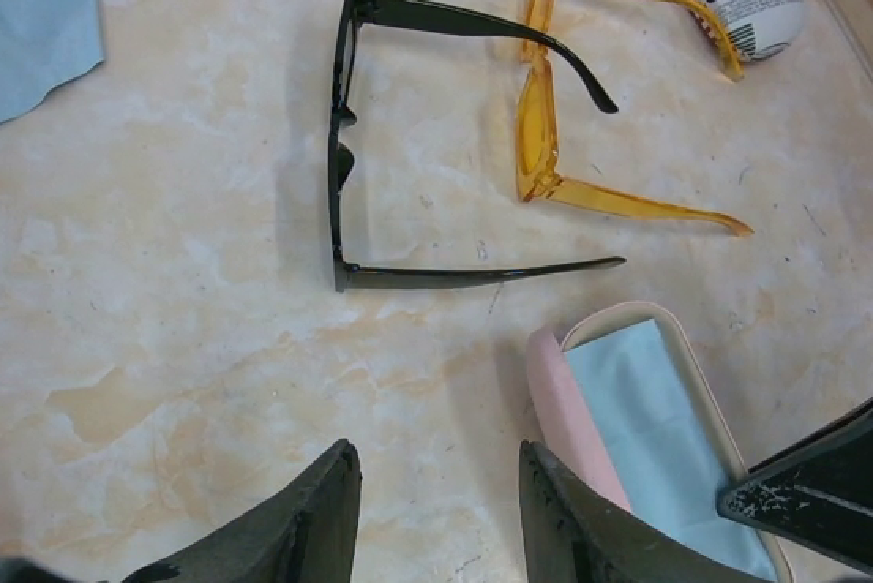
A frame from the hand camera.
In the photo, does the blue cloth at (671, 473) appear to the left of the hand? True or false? False
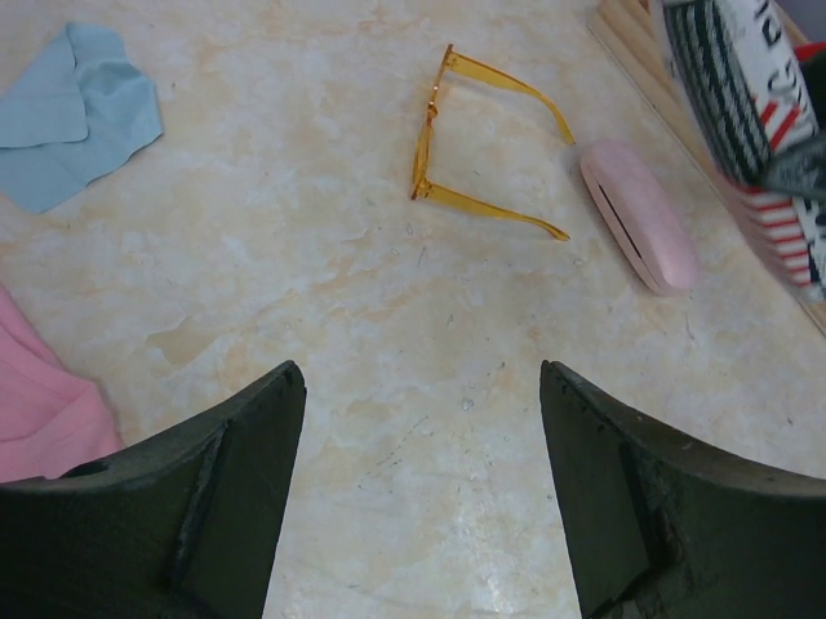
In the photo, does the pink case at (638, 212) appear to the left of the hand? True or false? False
